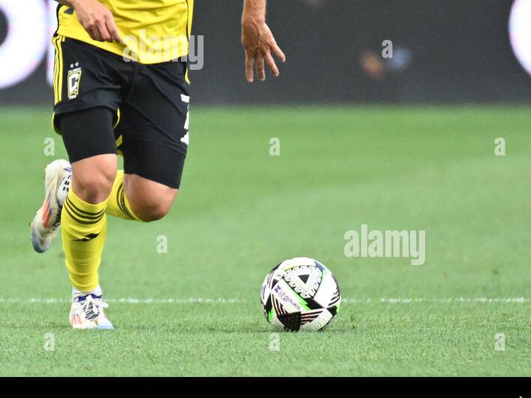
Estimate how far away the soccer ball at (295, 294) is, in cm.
666.8
